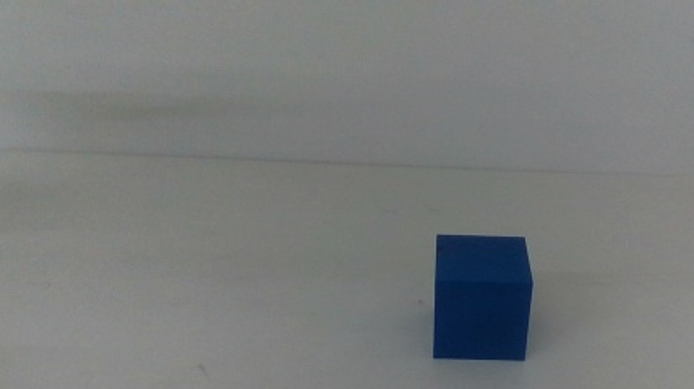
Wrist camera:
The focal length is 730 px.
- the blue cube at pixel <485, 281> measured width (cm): 5.0
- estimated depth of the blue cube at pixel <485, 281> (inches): 14.7
